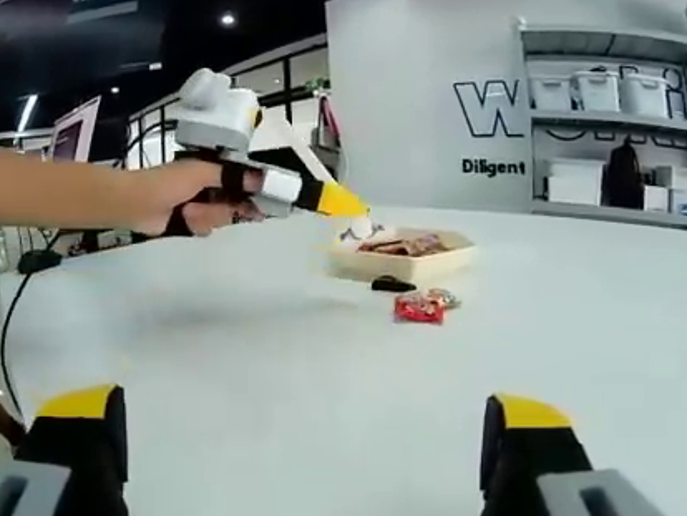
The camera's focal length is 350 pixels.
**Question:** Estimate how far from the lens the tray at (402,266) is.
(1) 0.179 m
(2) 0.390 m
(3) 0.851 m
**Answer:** (2) 0.390 m

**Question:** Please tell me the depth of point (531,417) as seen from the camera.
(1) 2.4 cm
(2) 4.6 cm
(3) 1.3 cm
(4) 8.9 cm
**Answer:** (4) 8.9 cm

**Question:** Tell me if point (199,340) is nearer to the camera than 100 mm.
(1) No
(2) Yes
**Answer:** (1) No

